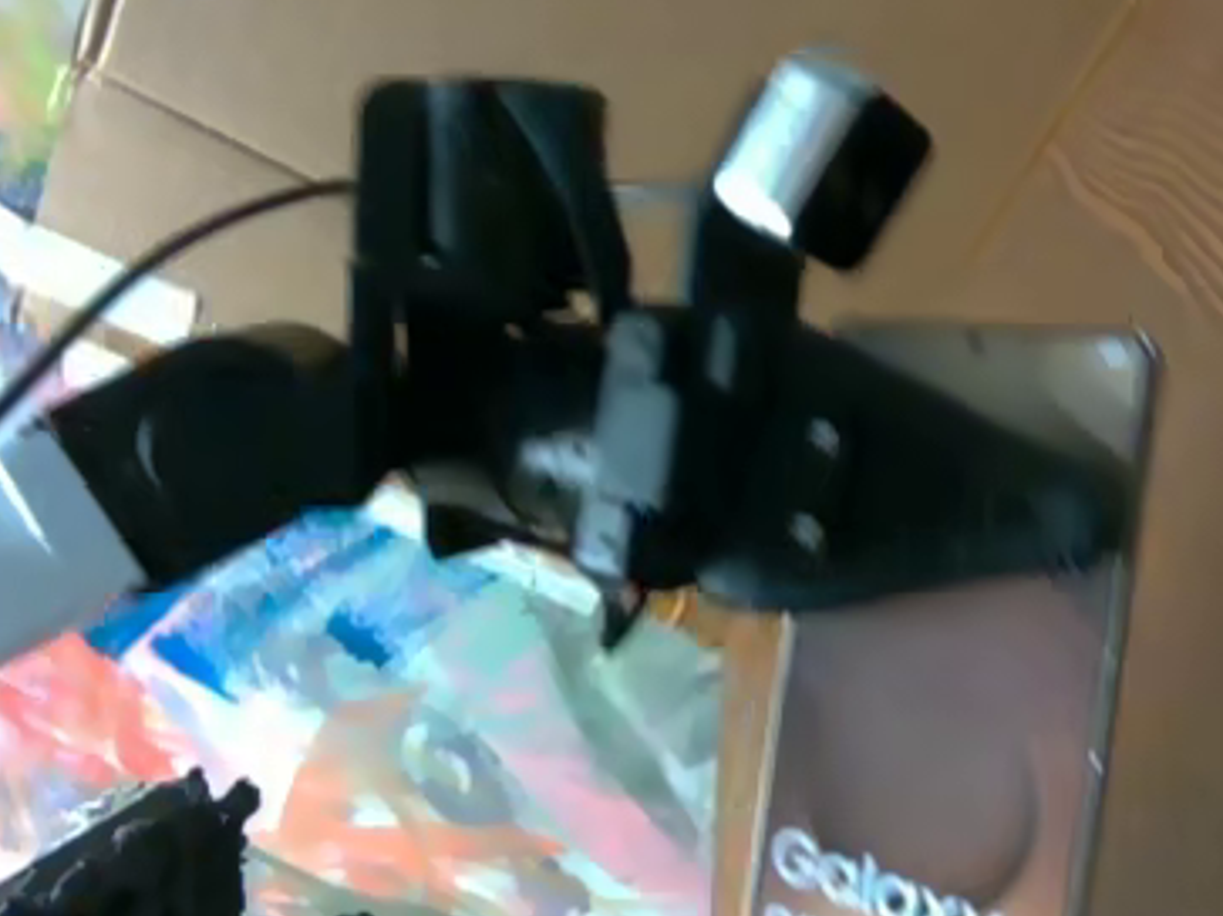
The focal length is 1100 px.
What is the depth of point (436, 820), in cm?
106.8
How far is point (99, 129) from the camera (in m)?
0.790
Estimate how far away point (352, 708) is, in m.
1.014
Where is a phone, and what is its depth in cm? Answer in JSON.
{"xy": [948, 685], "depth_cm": 23.9}
